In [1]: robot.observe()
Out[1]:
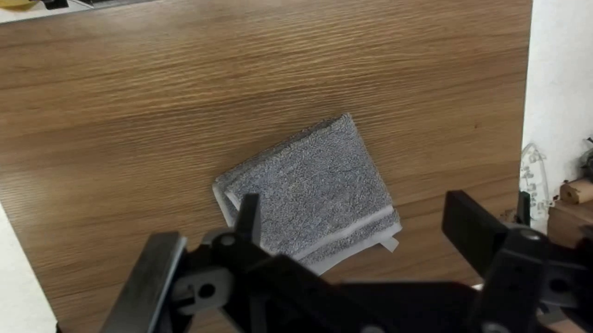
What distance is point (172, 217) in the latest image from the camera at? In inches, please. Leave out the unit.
16.4
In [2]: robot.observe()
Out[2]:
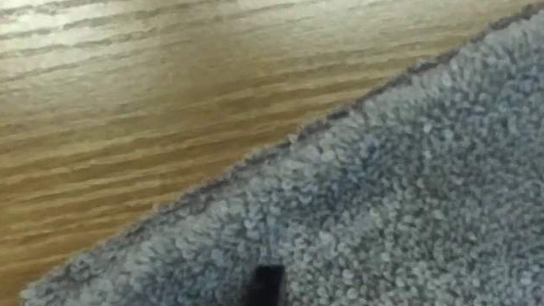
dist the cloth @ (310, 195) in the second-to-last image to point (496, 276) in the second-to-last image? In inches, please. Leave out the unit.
12.9
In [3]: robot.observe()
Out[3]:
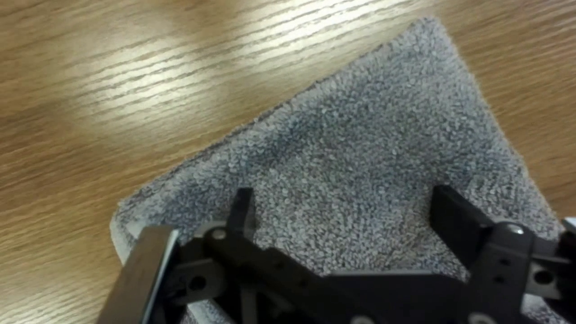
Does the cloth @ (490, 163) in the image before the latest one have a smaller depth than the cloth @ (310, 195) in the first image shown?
Yes.
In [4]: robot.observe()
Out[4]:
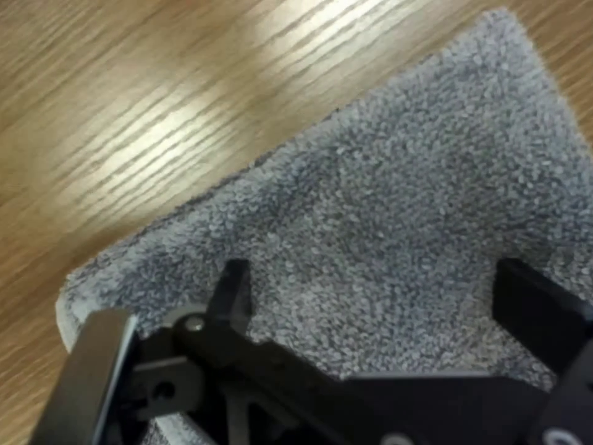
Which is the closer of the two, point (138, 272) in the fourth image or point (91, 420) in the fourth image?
point (91, 420) in the fourth image
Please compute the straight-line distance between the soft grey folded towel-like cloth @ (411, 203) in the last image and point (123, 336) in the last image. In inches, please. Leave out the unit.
4.3
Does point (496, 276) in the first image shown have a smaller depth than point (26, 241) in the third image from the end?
Yes.
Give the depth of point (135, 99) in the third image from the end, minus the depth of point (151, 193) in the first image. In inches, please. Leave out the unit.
-8.6
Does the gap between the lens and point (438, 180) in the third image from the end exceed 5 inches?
Yes.
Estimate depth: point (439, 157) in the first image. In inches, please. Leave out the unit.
17.8
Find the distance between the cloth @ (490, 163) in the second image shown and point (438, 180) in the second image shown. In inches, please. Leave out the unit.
0.6
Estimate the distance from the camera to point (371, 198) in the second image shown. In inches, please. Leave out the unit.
6.5
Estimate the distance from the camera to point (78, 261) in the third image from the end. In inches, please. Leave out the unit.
6.9
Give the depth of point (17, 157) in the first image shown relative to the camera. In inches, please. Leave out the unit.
14.3
